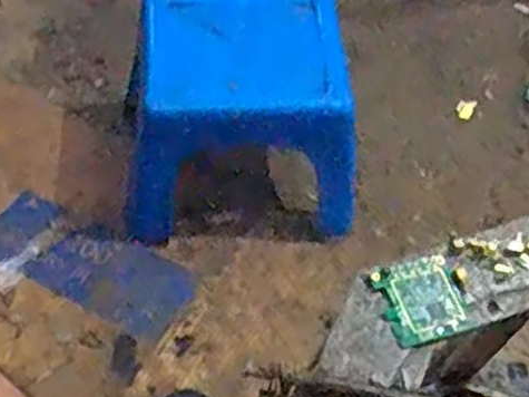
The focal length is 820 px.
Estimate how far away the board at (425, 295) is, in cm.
60.5
